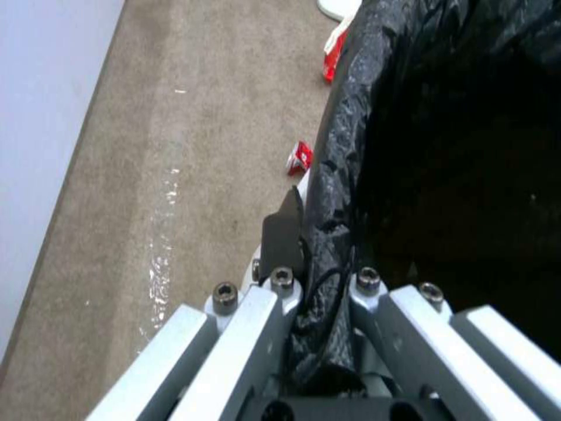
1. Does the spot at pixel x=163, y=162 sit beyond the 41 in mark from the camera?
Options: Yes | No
No
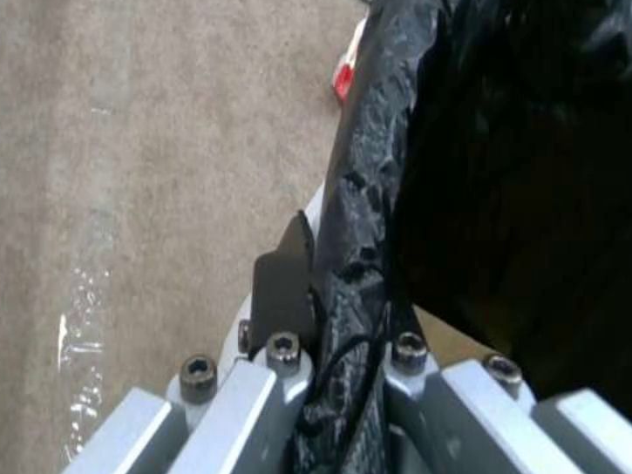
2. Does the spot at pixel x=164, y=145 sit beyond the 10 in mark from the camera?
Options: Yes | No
Yes
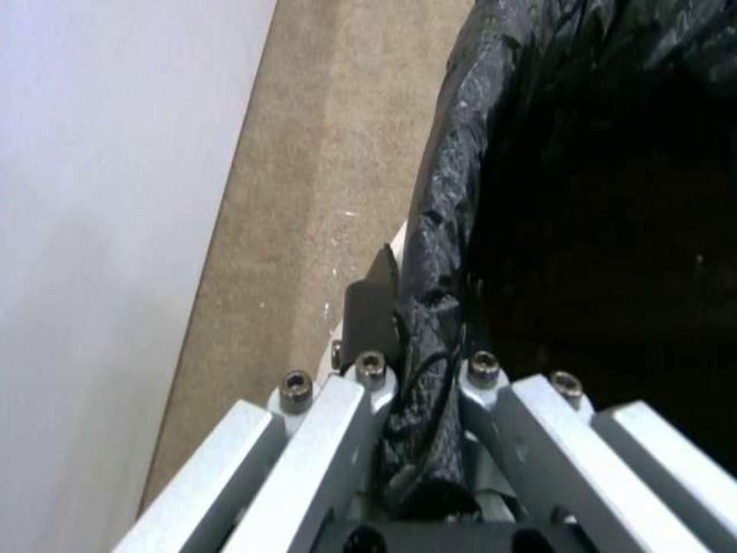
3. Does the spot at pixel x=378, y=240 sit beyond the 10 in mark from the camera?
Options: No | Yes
Yes
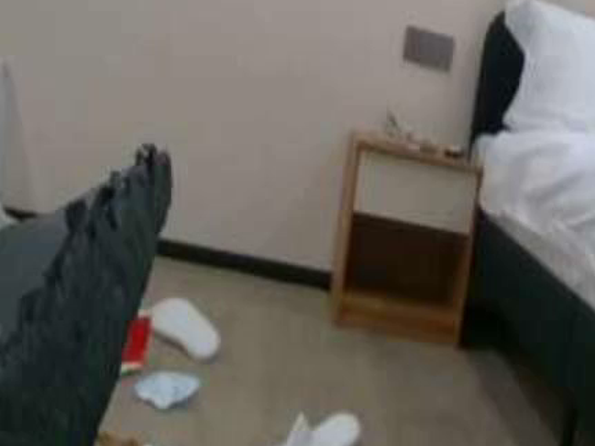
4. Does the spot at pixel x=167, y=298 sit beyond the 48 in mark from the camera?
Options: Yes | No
Yes
